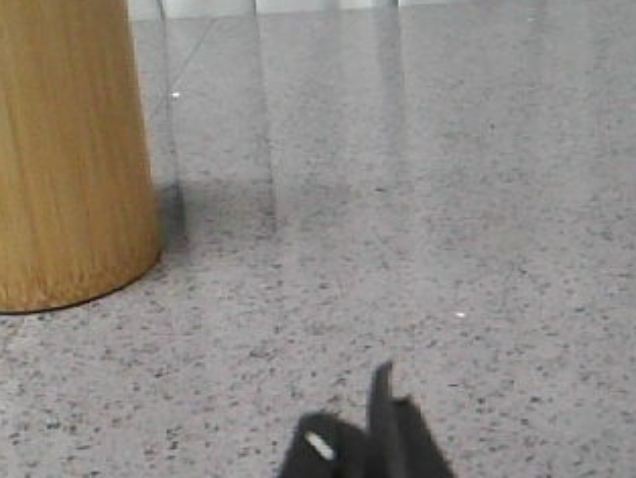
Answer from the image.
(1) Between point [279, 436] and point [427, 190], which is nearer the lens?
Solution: point [279, 436]
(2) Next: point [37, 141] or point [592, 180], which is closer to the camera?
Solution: point [37, 141]
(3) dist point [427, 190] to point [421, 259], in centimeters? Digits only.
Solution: 6.6
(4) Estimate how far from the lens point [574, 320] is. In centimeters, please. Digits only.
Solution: 31.7
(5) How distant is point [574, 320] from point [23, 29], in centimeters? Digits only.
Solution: 19.5
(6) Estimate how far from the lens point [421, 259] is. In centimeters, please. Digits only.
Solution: 36.4
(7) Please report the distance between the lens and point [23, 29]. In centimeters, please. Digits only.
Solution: 31.2
